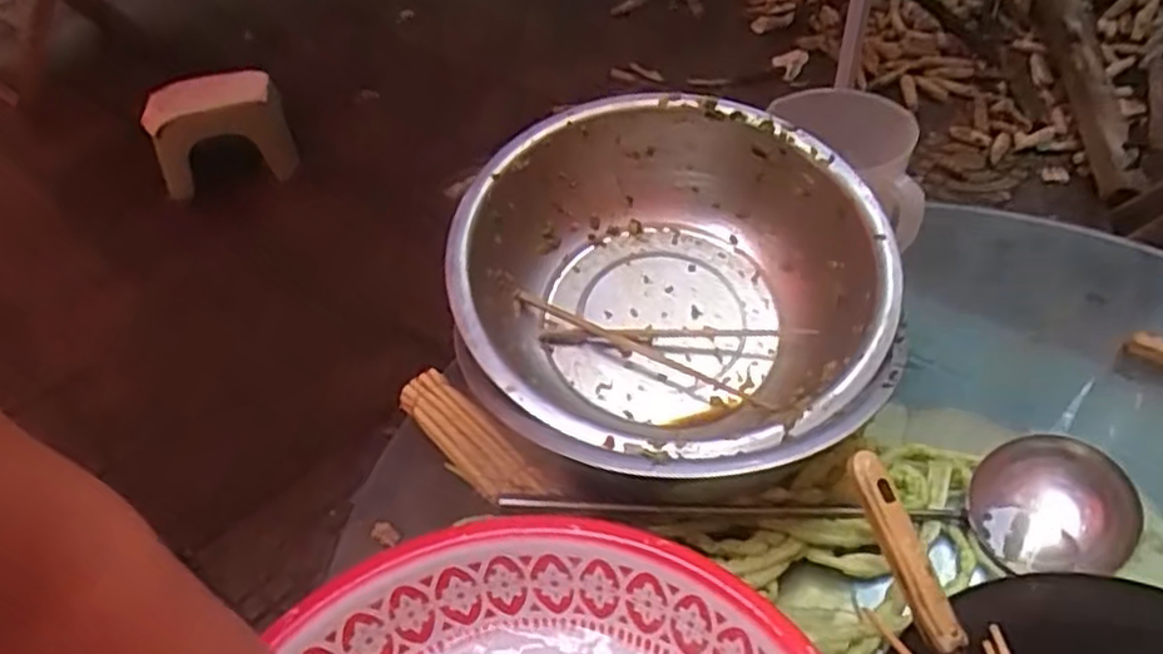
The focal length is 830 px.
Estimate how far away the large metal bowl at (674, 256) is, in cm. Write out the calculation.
Endpoints: (446, 284), (901, 284)
Physical size ~ 37.9 cm
Apparent size = 901 - 446 = 455 px
Depth = focal length * physical size / apparent size = 830 * 37.9 / 455 = 69.1 cm
